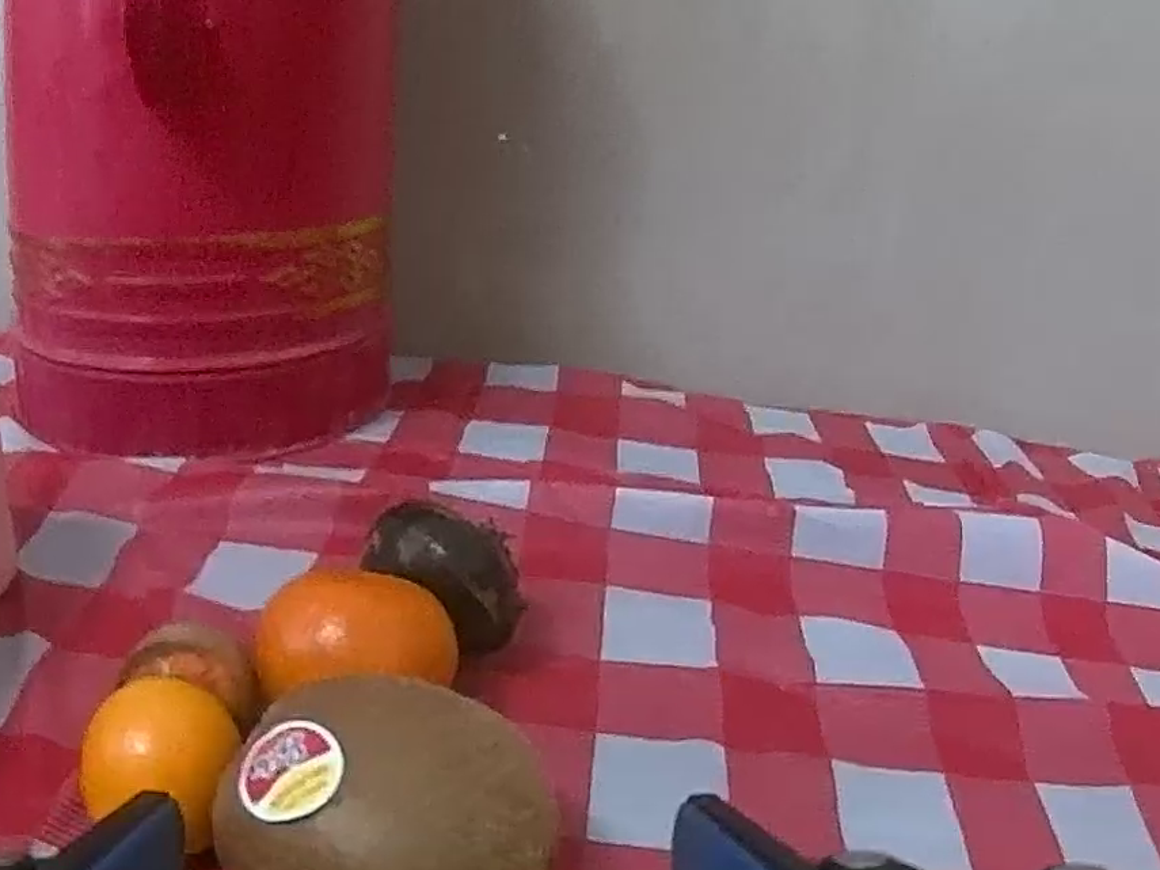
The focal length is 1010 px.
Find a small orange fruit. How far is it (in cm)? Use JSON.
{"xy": [335, 620], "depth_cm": 20.2}
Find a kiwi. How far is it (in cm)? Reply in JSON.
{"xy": [426, 859], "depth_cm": 14.7}
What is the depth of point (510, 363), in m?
0.464
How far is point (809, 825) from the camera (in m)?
0.203
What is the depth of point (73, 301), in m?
0.319
